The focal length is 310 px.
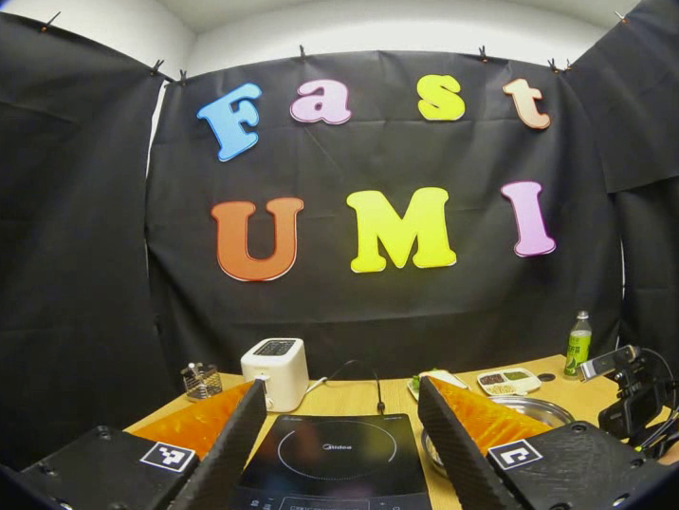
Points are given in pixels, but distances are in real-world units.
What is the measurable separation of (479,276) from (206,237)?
915 millimetres

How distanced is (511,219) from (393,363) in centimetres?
67.4

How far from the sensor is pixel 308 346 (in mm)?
930

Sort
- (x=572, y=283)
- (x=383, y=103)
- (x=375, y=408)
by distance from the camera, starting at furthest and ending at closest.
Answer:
1. (x=383, y=103)
2. (x=572, y=283)
3. (x=375, y=408)

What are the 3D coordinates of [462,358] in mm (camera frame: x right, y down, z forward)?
(405, 392, 895)

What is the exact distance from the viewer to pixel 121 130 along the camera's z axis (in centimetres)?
80.5

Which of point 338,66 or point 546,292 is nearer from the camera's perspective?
point 546,292

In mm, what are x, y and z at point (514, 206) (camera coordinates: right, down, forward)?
(599, -187, 904)

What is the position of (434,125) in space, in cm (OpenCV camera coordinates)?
(34.4, -53.1, 97.0)

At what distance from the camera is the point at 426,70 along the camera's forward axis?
0.99m

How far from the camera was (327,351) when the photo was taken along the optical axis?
92.9cm

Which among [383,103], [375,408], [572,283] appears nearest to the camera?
[375,408]

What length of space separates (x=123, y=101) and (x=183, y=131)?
314 millimetres

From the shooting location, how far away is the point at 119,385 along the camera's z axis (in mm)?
677

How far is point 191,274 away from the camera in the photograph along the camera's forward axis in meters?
0.93

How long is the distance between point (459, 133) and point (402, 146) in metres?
0.23

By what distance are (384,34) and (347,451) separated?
1915 millimetres

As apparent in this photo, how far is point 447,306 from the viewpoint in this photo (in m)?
0.92

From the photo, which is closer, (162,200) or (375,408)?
(375,408)

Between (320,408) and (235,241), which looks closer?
(320,408)

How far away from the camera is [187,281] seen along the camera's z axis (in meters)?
0.93

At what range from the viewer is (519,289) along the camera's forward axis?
88.0 centimetres

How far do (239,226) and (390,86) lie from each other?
81.0 cm
